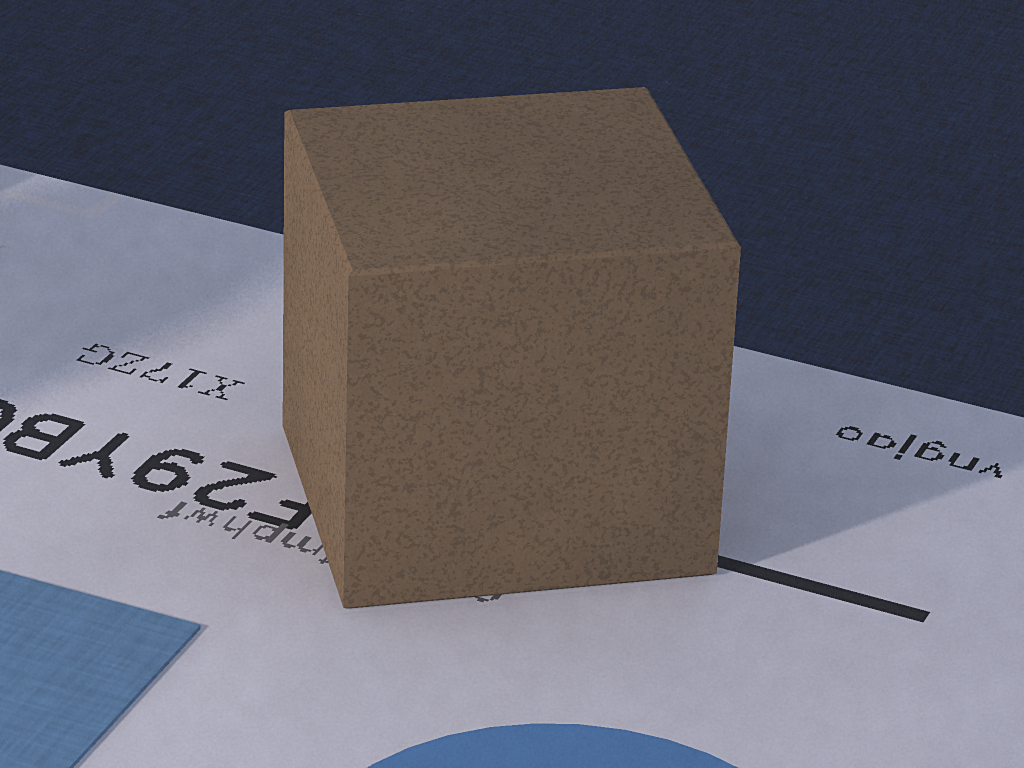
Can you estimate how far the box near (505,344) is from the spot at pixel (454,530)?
4 cm
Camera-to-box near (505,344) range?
65 cm
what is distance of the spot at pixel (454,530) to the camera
67 cm
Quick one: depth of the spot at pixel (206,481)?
71 cm
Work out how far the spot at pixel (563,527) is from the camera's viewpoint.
67 cm
